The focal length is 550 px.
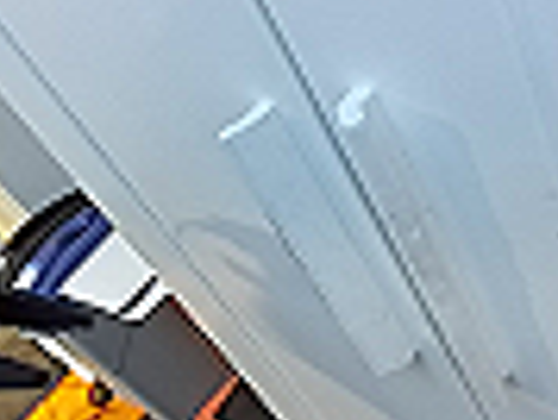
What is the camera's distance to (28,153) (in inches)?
72.50

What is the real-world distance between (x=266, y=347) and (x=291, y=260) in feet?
0.716

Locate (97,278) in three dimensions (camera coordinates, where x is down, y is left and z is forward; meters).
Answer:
(0.163, 0.425, 1.301)

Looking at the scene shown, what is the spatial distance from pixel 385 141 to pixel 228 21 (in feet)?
0.335

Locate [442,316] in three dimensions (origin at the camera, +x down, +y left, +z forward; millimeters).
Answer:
(64, -98, 322)

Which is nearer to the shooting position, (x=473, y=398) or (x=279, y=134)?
(x=279, y=134)

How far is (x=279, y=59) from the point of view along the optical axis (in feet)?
0.880

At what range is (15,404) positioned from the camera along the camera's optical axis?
87.56 inches

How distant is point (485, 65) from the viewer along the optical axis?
0.644 ft

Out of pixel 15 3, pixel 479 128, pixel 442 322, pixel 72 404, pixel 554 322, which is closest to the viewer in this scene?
pixel 479 128

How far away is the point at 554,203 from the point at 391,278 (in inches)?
5.02

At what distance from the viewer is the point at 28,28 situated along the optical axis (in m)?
0.421

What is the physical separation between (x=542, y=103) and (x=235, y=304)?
409 millimetres

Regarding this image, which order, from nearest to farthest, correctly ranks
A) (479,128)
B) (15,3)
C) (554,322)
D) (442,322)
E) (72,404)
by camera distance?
(479,128) < (554,322) < (442,322) < (15,3) < (72,404)

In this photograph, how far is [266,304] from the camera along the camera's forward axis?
0.499 metres

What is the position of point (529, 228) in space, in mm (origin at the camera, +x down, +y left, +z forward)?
(8, -110, 233)

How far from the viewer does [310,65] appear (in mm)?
257

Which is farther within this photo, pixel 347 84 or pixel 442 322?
pixel 442 322

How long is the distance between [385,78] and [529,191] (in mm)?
76

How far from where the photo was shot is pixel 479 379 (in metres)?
0.346

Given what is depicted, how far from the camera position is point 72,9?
14.36 inches

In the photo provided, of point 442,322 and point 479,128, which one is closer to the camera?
point 479,128

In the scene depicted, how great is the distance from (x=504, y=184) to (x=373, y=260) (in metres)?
0.113
